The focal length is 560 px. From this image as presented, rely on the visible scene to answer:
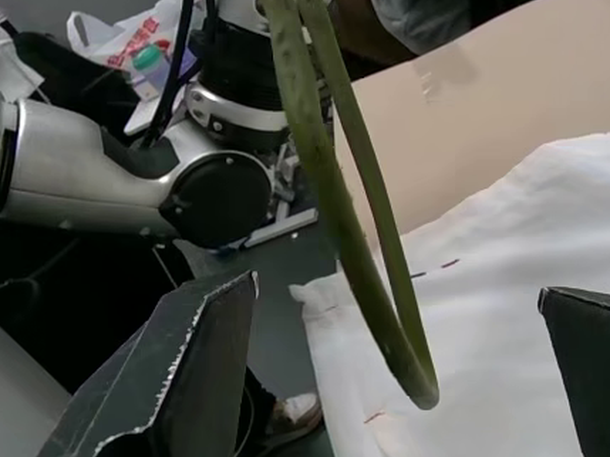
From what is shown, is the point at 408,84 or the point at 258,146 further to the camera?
the point at 408,84

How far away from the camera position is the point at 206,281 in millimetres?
87

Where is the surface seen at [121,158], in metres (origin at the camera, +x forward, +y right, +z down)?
(0.327, -0.102, -0.039)

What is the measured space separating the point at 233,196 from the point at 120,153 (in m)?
0.067

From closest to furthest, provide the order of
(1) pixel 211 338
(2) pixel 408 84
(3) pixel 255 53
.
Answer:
(1) pixel 211 338, (3) pixel 255 53, (2) pixel 408 84

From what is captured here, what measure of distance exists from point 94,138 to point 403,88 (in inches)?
14.10

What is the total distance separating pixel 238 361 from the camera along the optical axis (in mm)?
88

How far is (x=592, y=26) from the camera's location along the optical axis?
20.09 inches

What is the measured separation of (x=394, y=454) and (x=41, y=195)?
229 mm

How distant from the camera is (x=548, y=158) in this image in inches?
14.67

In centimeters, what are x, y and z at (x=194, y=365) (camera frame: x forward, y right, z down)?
(6.8, -1.3, 1.7)

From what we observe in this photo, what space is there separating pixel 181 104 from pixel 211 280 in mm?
275

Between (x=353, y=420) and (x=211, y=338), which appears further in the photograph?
(x=353, y=420)

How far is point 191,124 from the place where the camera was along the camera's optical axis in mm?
338

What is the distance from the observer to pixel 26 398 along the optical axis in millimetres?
245

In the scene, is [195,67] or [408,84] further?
[408,84]

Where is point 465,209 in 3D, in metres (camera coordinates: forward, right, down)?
(0.390, 0.114, -0.014)

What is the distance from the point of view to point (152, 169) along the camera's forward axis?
1.066ft

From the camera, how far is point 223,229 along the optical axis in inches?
13.50

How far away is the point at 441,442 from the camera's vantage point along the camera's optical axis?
276mm

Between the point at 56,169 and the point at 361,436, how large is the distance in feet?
0.710

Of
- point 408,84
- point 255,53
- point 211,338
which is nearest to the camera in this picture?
point 211,338

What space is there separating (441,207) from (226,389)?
360mm
